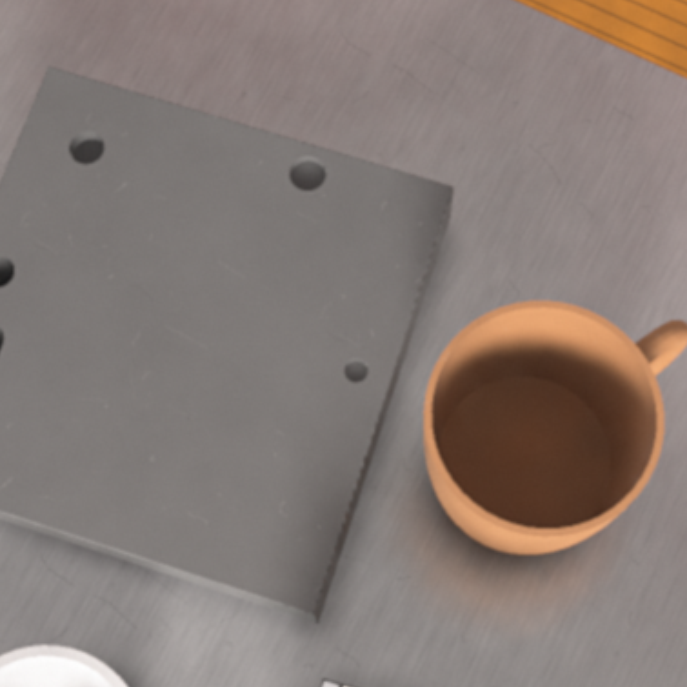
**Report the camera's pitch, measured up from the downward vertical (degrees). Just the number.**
15

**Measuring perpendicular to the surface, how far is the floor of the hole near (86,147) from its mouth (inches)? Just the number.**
0.3

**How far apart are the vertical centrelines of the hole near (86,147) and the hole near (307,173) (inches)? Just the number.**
3.8

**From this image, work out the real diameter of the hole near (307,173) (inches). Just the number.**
0.6

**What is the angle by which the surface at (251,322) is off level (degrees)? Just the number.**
0

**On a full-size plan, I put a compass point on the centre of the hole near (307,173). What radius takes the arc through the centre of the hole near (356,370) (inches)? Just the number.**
3.6

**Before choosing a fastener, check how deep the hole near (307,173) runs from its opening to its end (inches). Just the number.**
0.2

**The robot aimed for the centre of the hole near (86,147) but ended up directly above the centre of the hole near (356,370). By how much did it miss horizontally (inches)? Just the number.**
6.1

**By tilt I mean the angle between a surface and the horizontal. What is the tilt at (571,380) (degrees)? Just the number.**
83

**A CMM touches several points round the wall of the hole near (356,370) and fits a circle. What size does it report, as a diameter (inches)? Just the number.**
0.4

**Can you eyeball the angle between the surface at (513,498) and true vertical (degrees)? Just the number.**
90

